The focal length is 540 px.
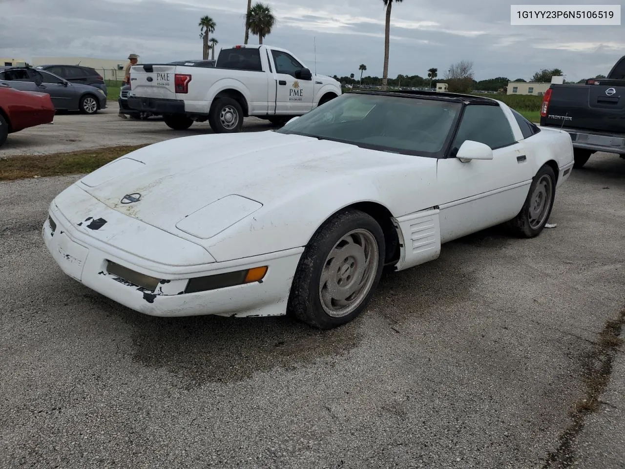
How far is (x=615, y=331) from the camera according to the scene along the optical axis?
10.5 ft

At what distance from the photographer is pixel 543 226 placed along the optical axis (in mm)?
5156

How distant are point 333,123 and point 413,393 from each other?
2.30 metres

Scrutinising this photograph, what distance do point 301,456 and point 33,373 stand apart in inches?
51.8

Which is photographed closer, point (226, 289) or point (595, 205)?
point (226, 289)

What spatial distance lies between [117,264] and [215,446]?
37.9 inches

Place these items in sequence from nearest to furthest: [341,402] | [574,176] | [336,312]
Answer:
[341,402], [336,312], [574,176]

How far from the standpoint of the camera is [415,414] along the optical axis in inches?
91.7

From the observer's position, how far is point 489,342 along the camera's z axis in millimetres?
3010

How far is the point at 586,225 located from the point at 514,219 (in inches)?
51.5

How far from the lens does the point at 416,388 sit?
2.52 meters

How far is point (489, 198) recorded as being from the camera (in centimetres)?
402

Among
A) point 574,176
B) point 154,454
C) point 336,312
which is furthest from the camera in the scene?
point 574,176

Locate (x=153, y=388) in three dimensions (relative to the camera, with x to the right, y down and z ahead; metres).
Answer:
(-0.71, 0.69, 2.39)

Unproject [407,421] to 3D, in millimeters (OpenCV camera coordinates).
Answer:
(403, 793, 2279)

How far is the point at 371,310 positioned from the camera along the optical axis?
3312 millimetres

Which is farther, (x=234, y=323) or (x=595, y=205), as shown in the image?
(x=595, y=205)

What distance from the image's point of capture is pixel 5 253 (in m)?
3.88

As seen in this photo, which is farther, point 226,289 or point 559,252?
point 559,252

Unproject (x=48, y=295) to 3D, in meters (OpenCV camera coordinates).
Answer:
(-1.59, 0.37, 3.24)

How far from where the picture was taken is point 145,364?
8.45ft

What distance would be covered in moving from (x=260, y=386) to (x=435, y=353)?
0.97 metres

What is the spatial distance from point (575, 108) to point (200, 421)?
24.3ft
